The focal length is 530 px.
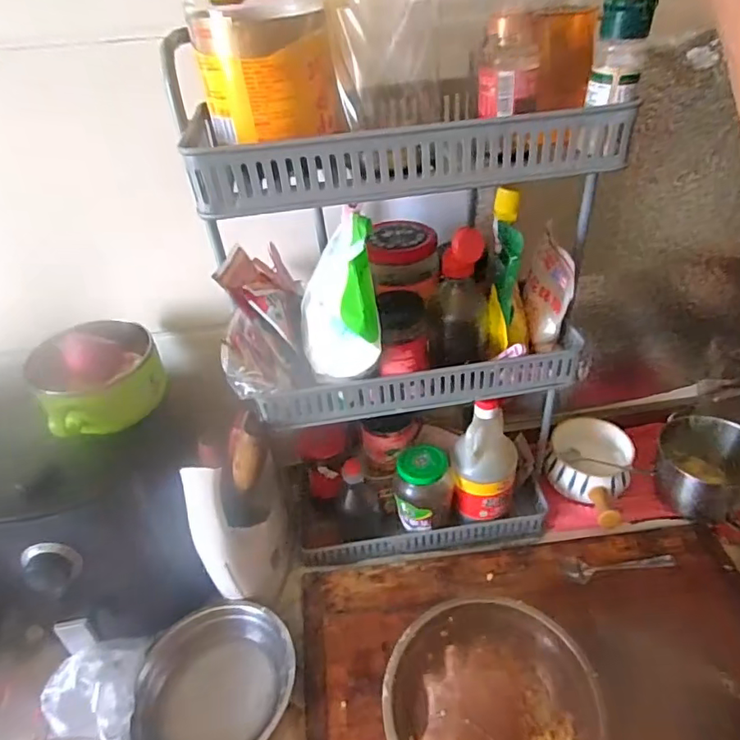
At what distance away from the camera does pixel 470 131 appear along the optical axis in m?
0.395

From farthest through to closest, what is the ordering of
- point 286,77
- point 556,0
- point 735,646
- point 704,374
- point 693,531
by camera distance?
point 704,374, point 693,531, point 735,646, point 556,0, point 286,77

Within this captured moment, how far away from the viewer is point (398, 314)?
51.6 cm

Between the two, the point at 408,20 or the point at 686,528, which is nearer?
the point at 408,20

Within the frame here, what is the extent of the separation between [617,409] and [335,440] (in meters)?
0.470

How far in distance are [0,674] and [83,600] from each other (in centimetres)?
18.7

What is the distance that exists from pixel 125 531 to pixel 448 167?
1.710 ft

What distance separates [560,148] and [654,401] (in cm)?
61.9

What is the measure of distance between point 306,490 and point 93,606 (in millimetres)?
283

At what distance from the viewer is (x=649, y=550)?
25.51 inches

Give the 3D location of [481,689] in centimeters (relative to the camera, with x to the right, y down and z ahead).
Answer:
(9.7, 27.7, 43.3)

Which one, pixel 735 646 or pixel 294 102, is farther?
pixel 735 646

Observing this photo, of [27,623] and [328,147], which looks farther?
[27,623]

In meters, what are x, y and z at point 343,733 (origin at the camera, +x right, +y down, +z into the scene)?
(-0.026, 0.375, 0.521)

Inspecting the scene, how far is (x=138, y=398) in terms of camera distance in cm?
56.8

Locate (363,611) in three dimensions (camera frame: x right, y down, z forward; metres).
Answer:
(-0.007, 0.296, 0.625)

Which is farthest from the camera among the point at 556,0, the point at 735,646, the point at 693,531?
the point at 693,531

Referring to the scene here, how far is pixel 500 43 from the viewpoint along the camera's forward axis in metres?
0.393

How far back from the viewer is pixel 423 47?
415mm

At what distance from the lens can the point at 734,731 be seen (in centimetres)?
48.8

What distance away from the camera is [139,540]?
0.621 m

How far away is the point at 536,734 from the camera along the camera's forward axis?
0.497 m

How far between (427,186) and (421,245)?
11.6cm
